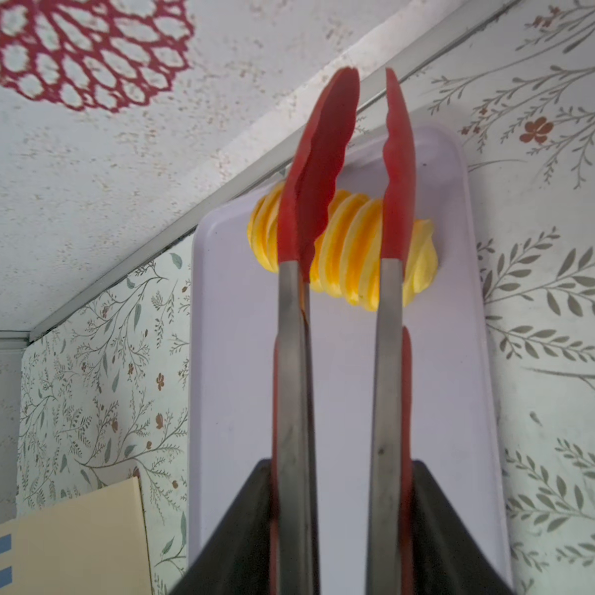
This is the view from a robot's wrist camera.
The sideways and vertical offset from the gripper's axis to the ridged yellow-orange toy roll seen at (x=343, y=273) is 3 millimeters to the right and 8 millimeters up.
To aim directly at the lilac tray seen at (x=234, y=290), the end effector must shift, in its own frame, down.
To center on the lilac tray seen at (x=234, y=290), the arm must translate left.
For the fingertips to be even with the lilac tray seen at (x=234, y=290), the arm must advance 215 millimeters.
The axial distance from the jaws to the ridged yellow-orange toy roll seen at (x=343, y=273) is 115 millimeters.
